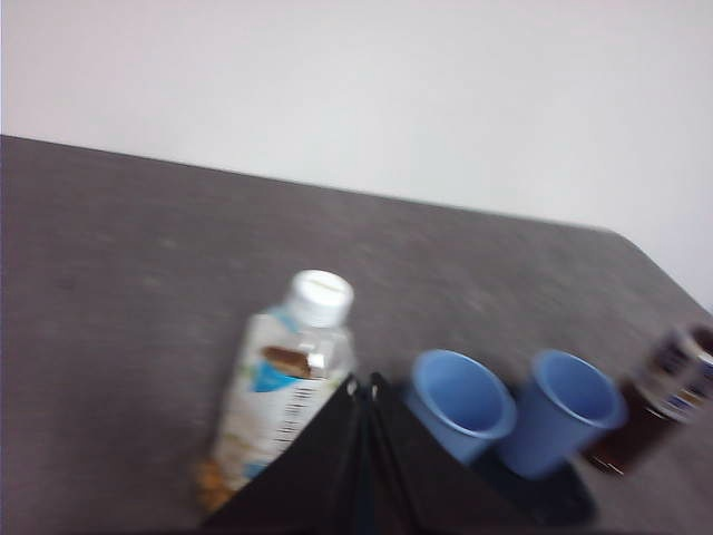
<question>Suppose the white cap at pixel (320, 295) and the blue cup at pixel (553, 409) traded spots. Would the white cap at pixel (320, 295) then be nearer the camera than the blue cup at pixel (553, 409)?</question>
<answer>No.</answer>
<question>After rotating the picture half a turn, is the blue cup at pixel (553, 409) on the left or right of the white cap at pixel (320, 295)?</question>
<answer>Left.</answer>
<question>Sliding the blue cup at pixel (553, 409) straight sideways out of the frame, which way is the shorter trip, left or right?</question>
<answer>Right.</answer>
